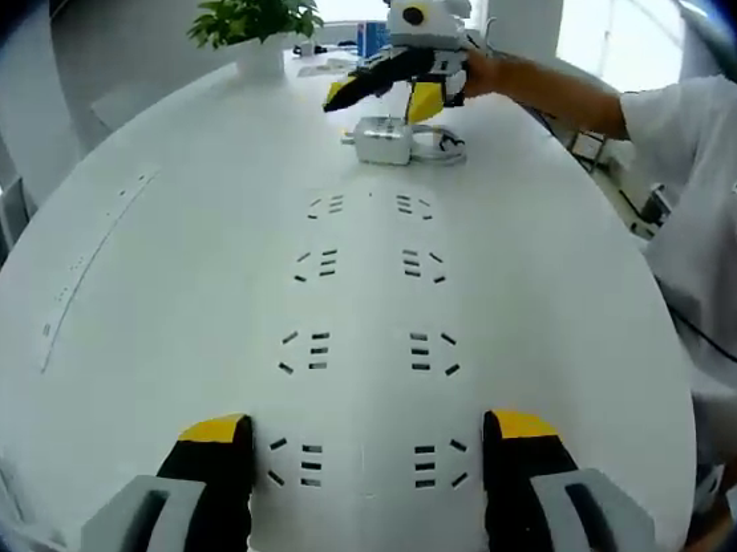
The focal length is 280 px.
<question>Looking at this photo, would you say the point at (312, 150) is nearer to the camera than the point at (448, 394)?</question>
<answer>No</answer>
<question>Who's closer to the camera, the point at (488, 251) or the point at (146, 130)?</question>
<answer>The point at (488, 251)</answer>
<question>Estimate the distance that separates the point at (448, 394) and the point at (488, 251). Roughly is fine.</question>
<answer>115 mm</answer>
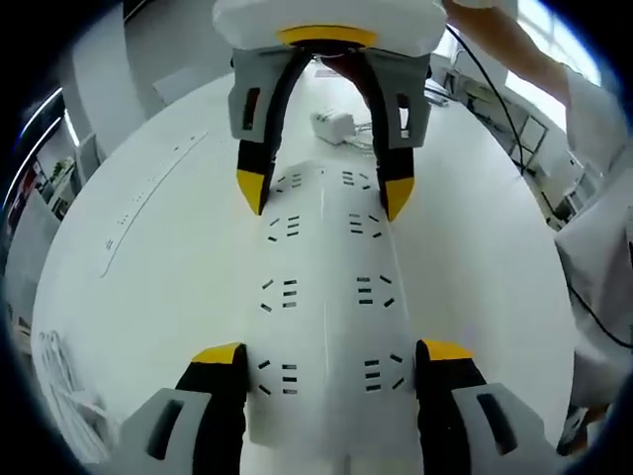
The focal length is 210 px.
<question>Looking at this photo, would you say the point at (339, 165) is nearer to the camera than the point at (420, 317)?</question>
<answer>No</answer>
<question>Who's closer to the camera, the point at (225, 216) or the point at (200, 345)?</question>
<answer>The point at (200, 345)</answer>
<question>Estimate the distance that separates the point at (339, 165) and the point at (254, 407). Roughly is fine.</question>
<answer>177 mm</answer>
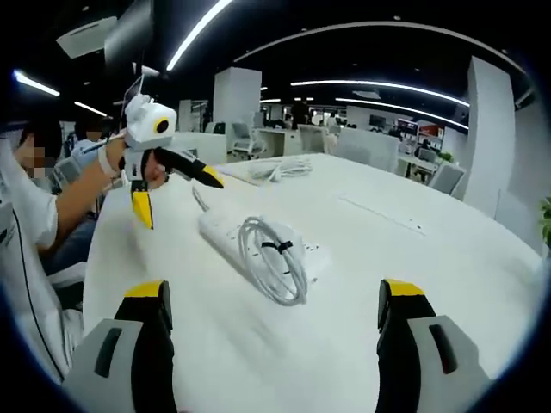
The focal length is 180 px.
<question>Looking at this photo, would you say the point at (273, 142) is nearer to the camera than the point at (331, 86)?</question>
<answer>Yes</answer>
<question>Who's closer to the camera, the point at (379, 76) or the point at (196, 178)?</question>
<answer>The point at (196, 178)</answer>
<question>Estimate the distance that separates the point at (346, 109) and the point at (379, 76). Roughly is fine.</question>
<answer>1467 mm</answer>
